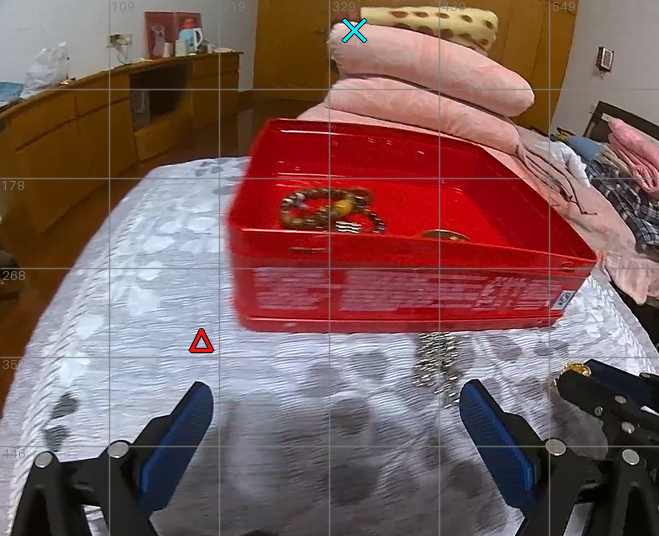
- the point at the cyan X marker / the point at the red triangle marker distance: 93.9 centimetres
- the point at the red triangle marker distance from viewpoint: 16.2 centimetres
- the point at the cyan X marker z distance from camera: 71.4 centimetres
